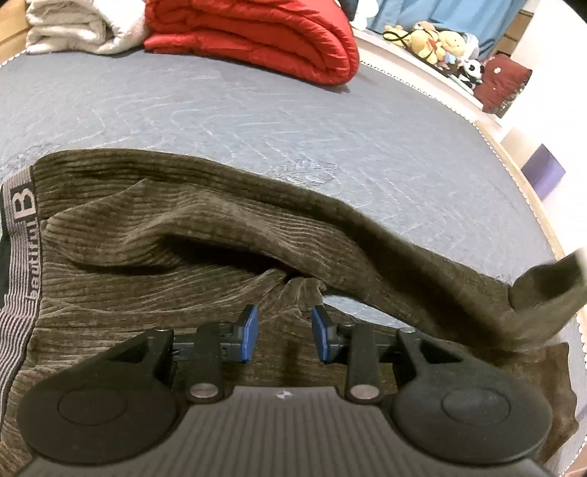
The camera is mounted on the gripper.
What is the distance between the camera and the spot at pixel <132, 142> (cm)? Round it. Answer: roughly 32 cm
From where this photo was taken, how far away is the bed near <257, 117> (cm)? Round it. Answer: roughly 44 cm
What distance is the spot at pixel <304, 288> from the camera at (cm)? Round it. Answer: roughly 23 cm
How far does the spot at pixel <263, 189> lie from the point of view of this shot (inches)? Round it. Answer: roughly 9 in
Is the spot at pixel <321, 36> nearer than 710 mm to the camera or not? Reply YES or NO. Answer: YES
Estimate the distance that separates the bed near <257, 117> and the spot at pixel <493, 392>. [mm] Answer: roughly 482 mm
